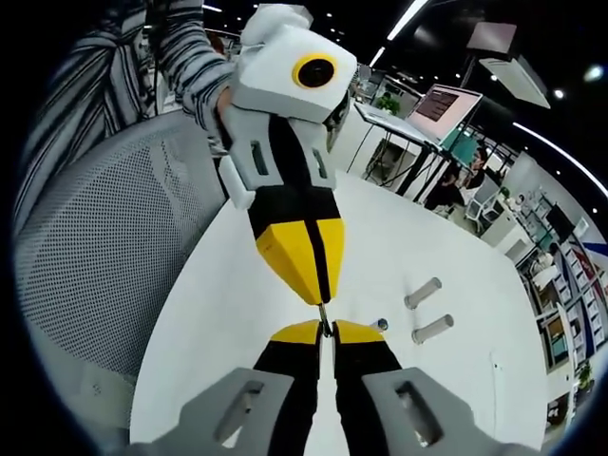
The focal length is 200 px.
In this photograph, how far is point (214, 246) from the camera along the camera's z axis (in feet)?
0.788

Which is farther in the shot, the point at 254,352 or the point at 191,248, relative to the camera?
the point at 191,248

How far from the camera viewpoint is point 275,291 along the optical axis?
0.231 metres

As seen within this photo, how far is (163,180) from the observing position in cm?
18.5

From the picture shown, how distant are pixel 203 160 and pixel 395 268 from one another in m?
0.356

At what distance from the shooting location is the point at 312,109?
4.95 inches

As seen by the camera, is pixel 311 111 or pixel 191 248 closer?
pixel 311 111

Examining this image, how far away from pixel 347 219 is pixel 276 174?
27.8cm

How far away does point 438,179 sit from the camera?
1.779m

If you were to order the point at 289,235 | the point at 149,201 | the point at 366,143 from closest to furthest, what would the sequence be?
the point at 289,235, the point at 149,201, the point at 366,143

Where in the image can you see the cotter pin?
(325,320)

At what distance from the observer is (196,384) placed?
0.408ft

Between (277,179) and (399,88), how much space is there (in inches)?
206.23

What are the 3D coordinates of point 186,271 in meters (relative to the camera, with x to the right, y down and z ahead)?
(-0.155, 0.047, 0.202)

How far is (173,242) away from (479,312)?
58.9 cm

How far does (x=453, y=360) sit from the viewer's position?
220mm

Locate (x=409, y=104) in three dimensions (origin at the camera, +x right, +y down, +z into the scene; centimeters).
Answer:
(220.1, -300.7, 363.3)

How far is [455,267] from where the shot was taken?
1.302 feet
